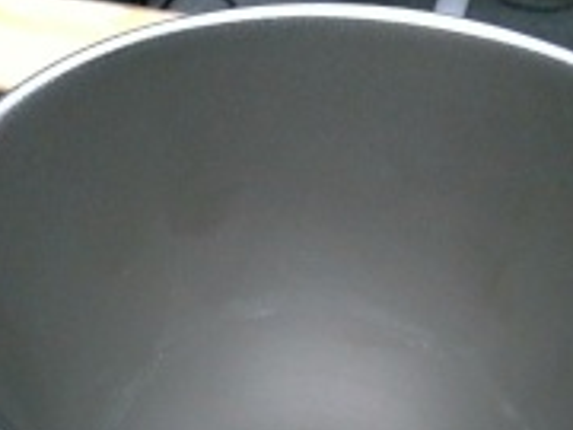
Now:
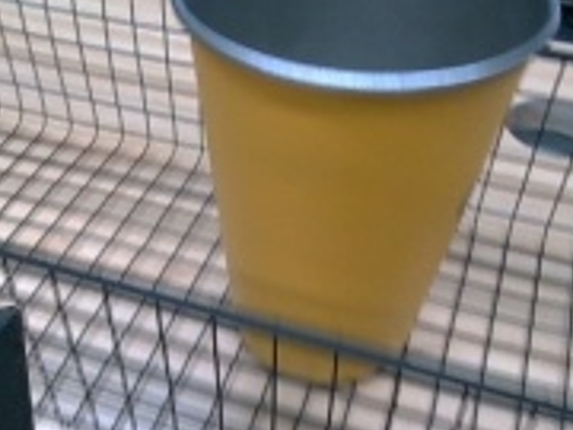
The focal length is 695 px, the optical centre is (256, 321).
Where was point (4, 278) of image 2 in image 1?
out of view
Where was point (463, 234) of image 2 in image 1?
hidden
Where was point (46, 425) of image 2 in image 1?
out of view
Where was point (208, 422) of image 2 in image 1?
out of view
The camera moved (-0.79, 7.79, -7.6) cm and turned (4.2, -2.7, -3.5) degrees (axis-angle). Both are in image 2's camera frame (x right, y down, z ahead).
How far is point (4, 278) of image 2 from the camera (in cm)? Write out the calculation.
Same point in image 1: out of view, so can't triangulate
Depth by eye ≈ 25.6 cm
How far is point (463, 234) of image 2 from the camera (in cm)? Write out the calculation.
Same point in image 1: hidden, so can't triangulate
Depth by eye ≈ 27.0 cm
